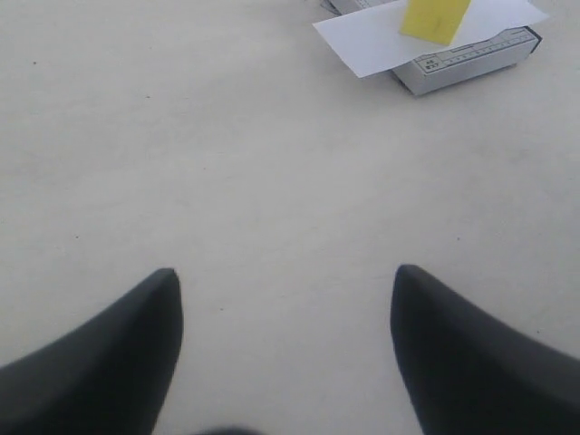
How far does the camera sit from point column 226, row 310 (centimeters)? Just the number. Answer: 35.2
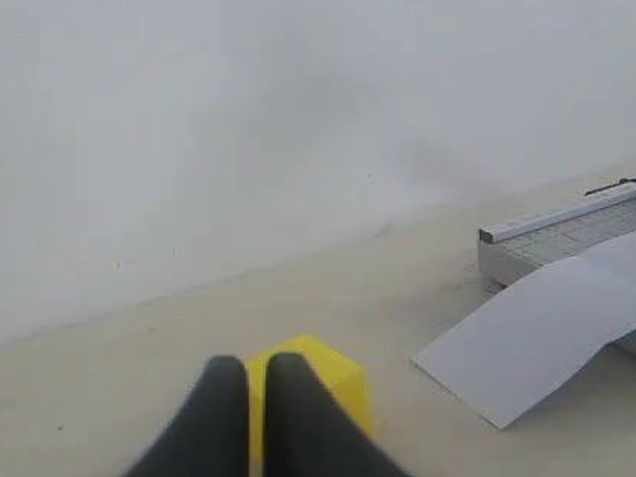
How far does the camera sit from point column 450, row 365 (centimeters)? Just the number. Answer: 53.9
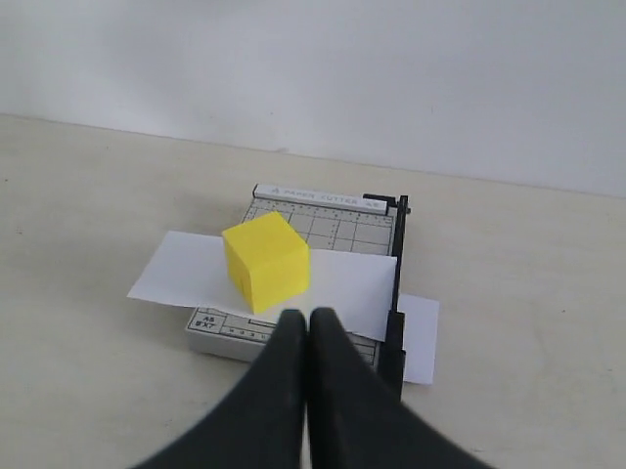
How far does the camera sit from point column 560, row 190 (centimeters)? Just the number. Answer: 67.2
